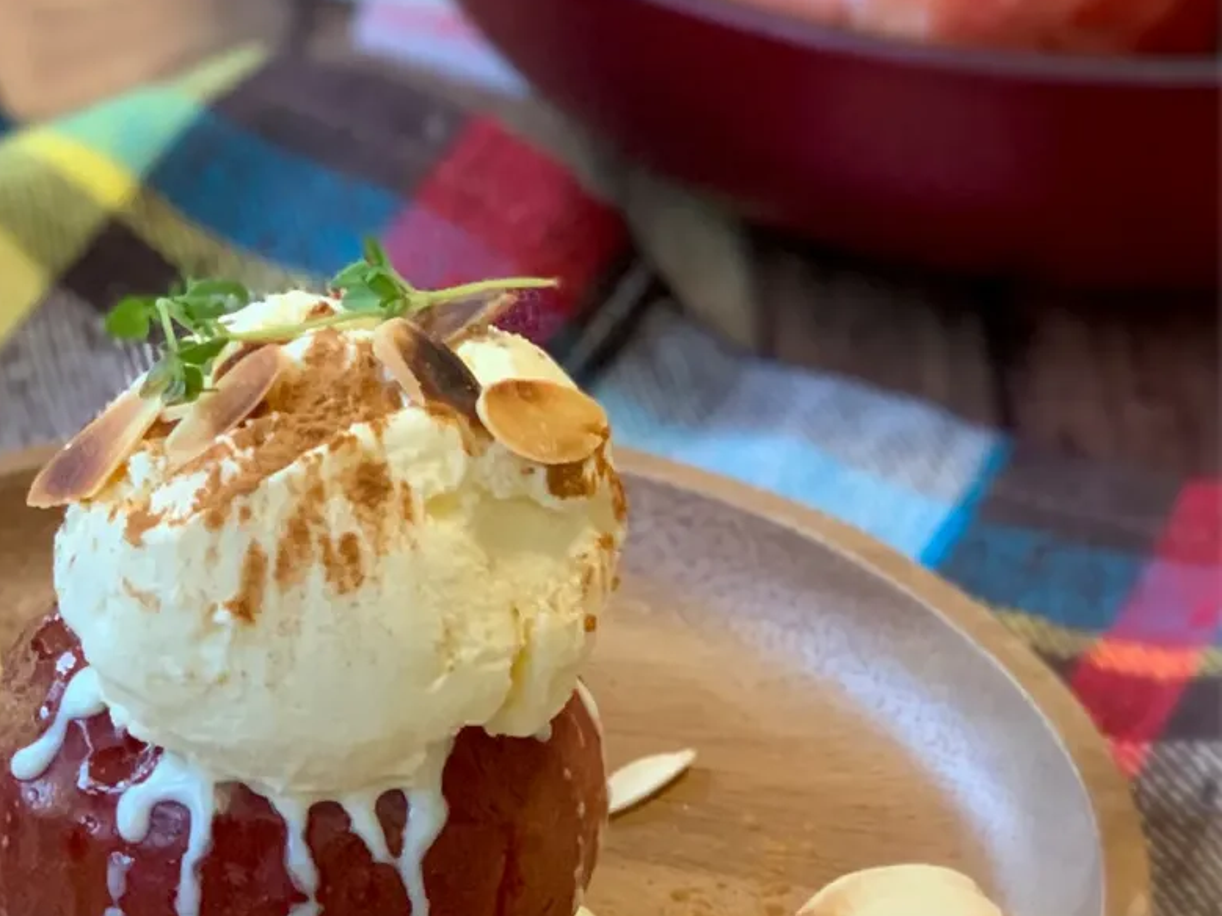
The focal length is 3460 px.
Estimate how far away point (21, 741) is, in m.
0.472
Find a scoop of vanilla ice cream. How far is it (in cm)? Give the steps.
Pixel: (339, 579)
Edges: (72, 631), (621, 523)
Span in pixels = sqrt((621 - 72)^2 + (631 - 523)^2) = 560 px
True span ≈ 7.2 cm
Depth = focal length * true span / span in pixels = 3460 * 7.2 / 560 = 44.5 cm
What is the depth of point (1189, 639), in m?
0.585
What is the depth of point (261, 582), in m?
0.440
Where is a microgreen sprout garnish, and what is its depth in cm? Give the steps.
Pixel: (218, 300)
Edges: (116, 338), (546, 278)
Span in pixels = sqrt((546 - 116)^2 + (338 - 278)^2) = 434 px
True span ≈ 5.8 cm
Depth = focal length * true span / span in pixels = 3460 * 5.8 / 434 = 46.2 cm
